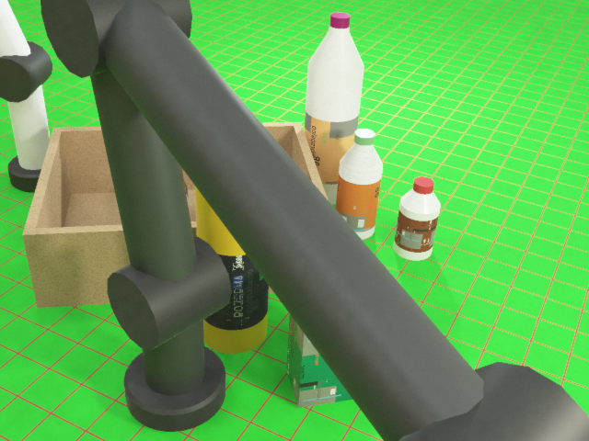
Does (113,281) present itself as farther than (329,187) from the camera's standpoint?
No

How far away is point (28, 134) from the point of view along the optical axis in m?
1.146

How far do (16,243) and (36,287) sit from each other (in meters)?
0.166

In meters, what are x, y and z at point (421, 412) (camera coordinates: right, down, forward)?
(0.069, 0.105, 0.384)

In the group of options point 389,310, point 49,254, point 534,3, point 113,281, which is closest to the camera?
point 389,310

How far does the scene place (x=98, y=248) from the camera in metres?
0.911

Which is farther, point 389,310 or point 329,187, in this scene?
point 329,187

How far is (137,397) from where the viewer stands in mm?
784

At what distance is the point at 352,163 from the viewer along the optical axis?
3.463 ft

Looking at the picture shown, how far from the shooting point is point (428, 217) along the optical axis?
1037mm

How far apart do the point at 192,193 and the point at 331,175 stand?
0.785ft

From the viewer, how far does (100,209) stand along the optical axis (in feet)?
3.769

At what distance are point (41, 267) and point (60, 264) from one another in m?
0.024

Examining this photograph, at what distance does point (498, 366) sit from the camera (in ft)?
1.359

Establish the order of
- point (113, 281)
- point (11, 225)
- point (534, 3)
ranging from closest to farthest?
point (113, 281) < point (11, 225) < point (534, 3)

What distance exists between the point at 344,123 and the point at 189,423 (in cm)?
54.4

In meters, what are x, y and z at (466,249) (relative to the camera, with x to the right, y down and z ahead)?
(0.270, 0.046, 1.111)

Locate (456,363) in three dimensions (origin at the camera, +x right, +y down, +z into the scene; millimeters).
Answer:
(92, 81, 401)

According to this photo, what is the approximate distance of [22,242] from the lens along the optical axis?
3.514 feet

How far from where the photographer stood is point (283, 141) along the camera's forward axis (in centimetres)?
118.8

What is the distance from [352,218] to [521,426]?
2.421 feet

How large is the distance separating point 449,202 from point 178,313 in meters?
0.659
